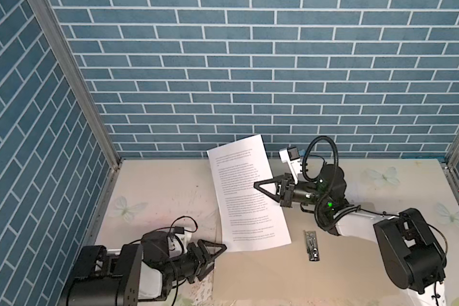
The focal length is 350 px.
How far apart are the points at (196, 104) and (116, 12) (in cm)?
31.9
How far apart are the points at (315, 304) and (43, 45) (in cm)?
95.5
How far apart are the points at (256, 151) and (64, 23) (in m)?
0.597
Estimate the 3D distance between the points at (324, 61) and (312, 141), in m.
0.301
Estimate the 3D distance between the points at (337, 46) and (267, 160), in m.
0.373
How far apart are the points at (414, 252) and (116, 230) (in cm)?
83.7
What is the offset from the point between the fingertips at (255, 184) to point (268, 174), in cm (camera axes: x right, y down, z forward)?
3.5, -2.5, -0.7
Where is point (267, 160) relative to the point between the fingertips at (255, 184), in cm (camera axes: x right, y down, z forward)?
3.1, -6.1, -1.9
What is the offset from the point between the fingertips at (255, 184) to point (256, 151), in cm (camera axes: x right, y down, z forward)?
0.4, -8.4, -1.8
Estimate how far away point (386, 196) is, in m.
1.151
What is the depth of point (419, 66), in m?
1.010
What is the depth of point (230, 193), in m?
0.967
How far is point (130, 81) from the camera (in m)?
1.040
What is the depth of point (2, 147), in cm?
74.6
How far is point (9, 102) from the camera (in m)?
0.775
